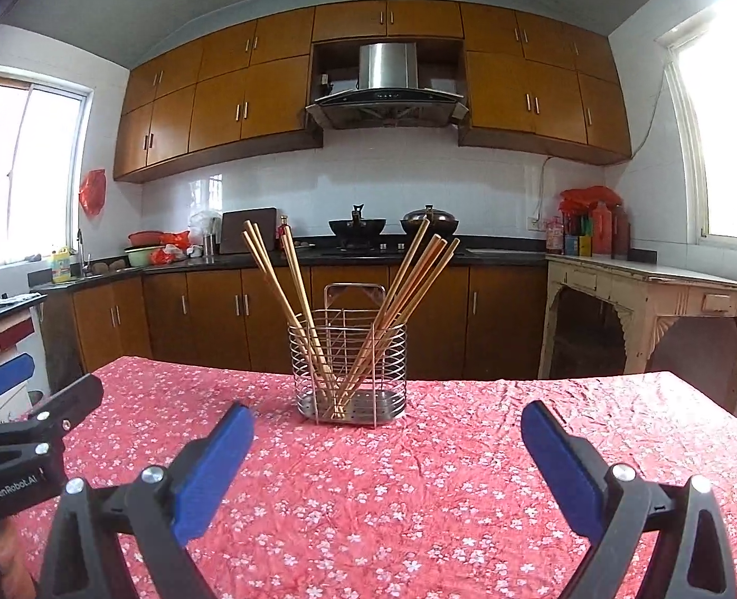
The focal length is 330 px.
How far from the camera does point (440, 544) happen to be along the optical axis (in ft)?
0.651

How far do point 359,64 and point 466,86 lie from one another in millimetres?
638

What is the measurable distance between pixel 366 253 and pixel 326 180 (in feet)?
2.342

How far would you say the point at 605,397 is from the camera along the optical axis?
399mm

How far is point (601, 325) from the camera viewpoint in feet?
4.530

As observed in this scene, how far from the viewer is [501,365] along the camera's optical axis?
1521mm

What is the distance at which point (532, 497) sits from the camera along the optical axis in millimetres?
234

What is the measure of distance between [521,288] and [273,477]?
56.35 inches

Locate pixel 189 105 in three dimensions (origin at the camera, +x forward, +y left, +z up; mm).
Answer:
(1605, 1186, 1272)

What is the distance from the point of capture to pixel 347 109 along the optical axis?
1.579 m

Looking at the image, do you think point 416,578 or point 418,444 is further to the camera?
point 418,444

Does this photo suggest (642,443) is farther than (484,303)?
No

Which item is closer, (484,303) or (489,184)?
(484,303)

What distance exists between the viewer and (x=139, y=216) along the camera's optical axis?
213.9cm

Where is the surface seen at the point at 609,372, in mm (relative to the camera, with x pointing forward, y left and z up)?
(1017, -966, -284)

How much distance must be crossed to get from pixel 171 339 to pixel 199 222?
84.6 cm

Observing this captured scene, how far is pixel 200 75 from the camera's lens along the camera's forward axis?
1.559 m
